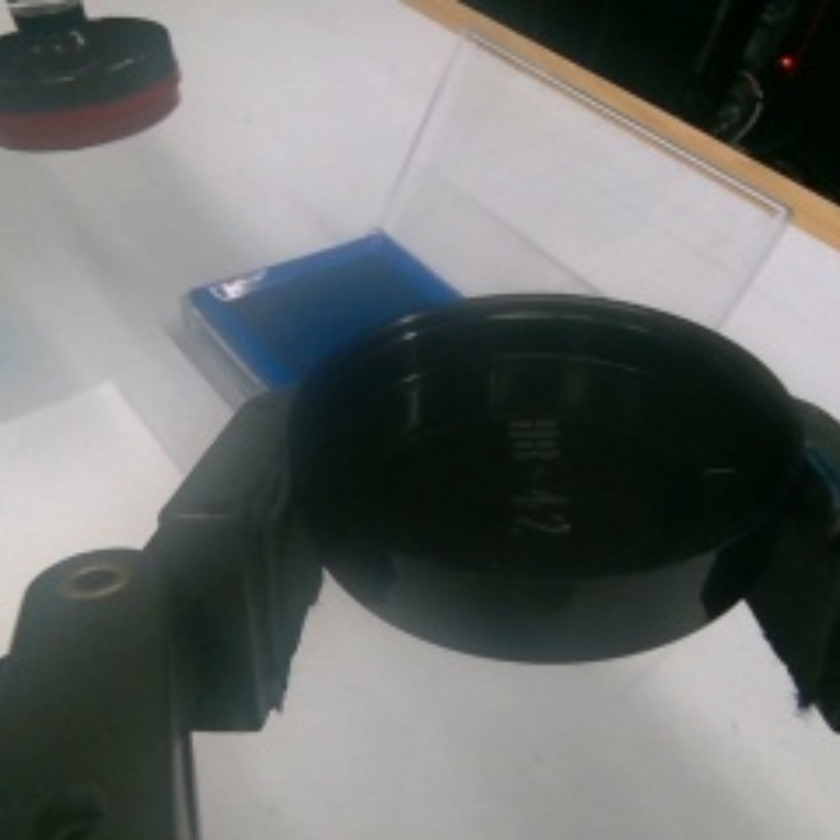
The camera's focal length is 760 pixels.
The round black cap: how wide? Give it in millimeters. Leave out the unit.
Answer: 55
Estimate the camera's range to the blue box. Give it in millimeters. Leave out the unit.
Answer: 267
How far is the blue box at column 306, row 306 away from the round black cap at column 544, row 470? Give it in millimeters. Leave out the unit.
Answer: 178
